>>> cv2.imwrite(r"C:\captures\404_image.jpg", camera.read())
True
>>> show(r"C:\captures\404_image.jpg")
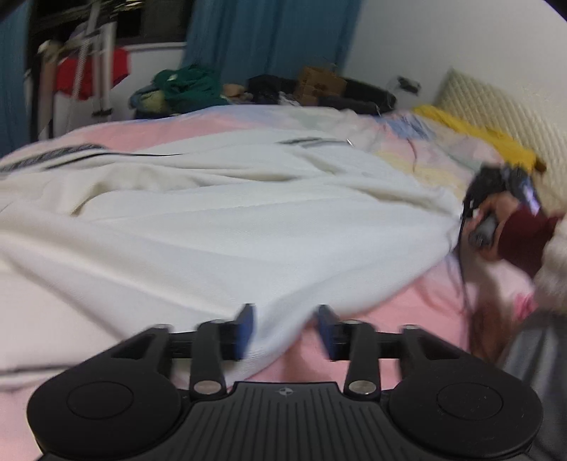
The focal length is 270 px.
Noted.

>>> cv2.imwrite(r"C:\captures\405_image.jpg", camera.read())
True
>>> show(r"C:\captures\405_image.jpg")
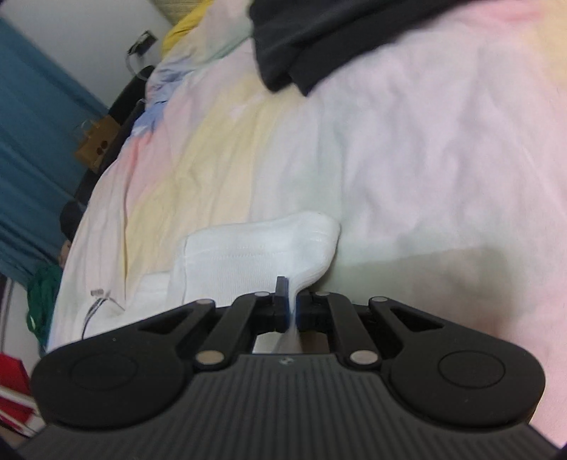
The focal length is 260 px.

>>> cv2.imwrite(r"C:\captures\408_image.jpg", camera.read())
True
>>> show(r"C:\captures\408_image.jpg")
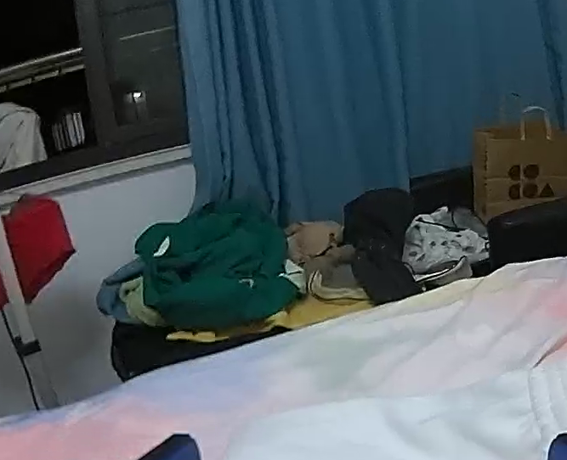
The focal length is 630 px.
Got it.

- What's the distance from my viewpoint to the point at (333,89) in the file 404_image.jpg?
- 167.0 cm
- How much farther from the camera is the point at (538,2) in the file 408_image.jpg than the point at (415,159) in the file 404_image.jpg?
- 126.3 cm
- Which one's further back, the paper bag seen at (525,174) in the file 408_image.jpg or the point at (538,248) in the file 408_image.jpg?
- the paper bag seen at (525,174) in the file 408_image.jpg
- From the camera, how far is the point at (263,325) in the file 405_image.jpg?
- 8.8 cm
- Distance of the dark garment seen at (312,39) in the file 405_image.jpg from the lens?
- 24.0 cm
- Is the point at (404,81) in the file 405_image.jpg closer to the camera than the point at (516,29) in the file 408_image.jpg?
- yep
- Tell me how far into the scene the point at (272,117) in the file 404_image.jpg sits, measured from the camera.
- 63.1 cm
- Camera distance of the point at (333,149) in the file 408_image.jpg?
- 191.9 cm
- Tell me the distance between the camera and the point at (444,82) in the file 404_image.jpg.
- 116.6 cm
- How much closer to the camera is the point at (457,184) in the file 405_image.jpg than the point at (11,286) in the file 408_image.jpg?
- 114.8 cm
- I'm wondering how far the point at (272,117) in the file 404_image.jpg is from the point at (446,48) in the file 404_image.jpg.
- 155.4 cm
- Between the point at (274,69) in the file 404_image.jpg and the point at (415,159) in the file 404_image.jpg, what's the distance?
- 144.1 cm
